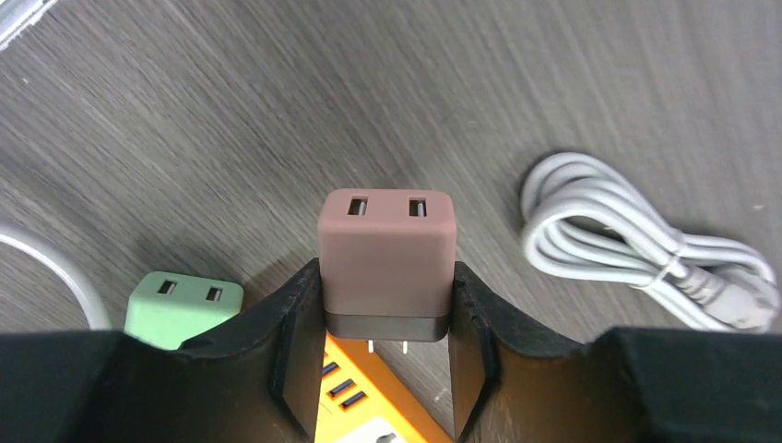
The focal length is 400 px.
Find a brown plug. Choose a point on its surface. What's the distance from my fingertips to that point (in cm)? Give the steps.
Where the fingertips would meet: pixel (384, 272), depth ~ 14.9 cm
Brown plug: pixel (386, 228), depth ~ 11.3 cm
Forward = object depth - fingertip depth = 11.3 - 14.9 = -3.6 cm
Right of the fingertips ~ 0.1 cm
Down from the fingertips ~ -1.7 cm
Distance = sqrt(forward**2 + right**2 + down**2) = sqrt((-3.6)**2 + 0.1**2 + (-1.7)**2) = 4.0 cm
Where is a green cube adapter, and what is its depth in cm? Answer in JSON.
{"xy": [180, 305], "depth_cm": 15.1}
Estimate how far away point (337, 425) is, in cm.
18.0
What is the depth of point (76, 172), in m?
0.150
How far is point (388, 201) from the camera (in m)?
0.124
